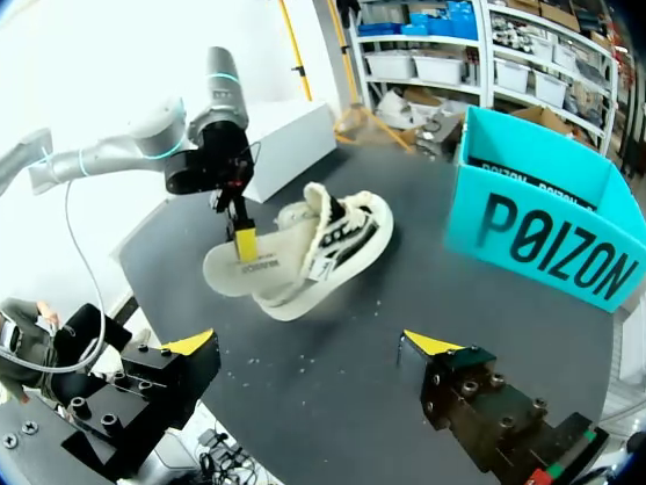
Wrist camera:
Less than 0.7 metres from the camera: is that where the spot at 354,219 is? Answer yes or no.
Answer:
Yes
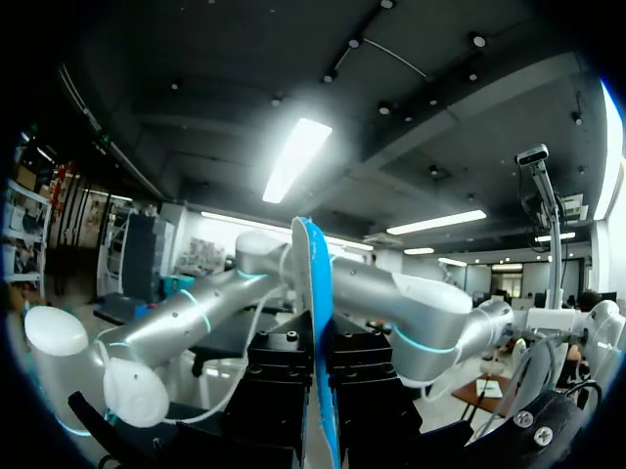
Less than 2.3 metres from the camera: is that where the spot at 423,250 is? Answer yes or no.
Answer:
No
